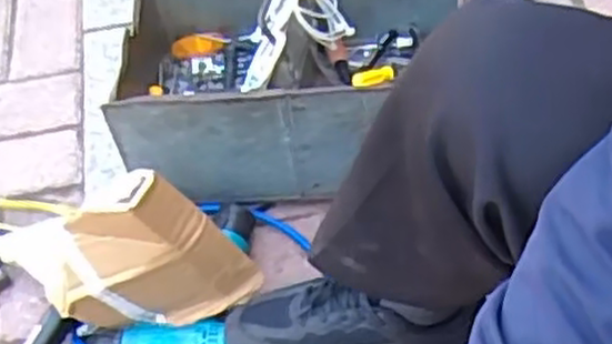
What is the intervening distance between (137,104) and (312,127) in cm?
18.0

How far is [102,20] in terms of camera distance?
4.020 ft

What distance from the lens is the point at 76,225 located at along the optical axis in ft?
2.533

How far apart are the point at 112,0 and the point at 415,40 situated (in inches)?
17.90

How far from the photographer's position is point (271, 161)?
0.919m

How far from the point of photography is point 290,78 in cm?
93.8

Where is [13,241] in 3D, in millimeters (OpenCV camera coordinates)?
(-321, 78, 957)

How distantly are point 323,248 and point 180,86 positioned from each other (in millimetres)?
501

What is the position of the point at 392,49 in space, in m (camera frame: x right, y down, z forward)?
(0.116, -0.163, 1.099)

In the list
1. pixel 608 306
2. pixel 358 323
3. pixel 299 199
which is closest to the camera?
pixel 608 306

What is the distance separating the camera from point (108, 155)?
1.072 metres

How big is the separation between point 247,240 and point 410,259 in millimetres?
362

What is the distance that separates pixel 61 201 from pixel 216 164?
0.232 meters

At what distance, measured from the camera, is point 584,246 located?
0.363 meters

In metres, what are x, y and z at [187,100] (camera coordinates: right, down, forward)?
(-0.118, -0.072, 0.856)

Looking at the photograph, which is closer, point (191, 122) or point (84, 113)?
point (191, 122)

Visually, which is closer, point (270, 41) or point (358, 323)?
point (358, 323)

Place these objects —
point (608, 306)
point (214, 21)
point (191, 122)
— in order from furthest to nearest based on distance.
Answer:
point (214, 21), point (191, 122), point (608, 306)

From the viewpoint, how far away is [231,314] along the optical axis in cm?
84.2

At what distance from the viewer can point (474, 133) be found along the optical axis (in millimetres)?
413

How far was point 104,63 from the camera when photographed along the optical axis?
1166 millimetres

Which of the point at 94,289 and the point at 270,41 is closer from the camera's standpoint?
the point at 94,289
